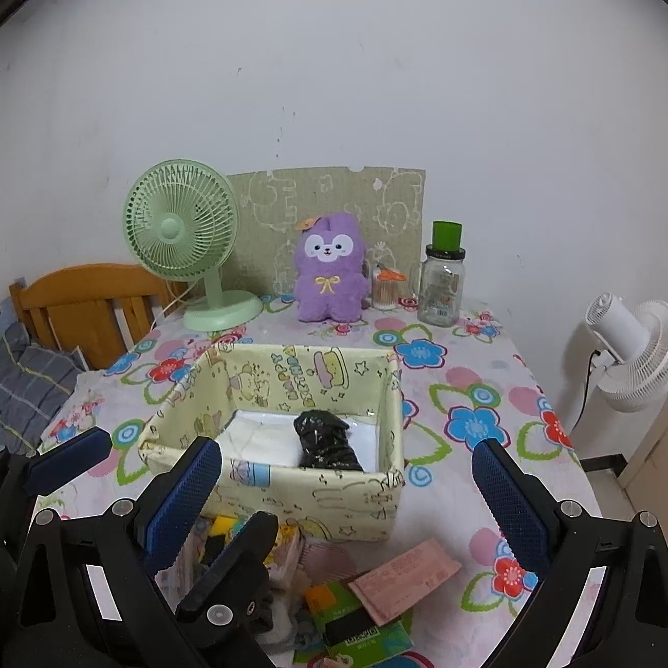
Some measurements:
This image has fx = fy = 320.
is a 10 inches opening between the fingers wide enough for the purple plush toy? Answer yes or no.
Yes
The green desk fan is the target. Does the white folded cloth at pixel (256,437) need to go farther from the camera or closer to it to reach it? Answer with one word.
Farther
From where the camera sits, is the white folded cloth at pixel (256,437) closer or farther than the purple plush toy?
Closer
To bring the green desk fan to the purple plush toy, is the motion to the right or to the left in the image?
Right
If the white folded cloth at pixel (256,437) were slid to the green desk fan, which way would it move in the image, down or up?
Up
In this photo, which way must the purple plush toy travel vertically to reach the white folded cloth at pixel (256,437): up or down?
Down
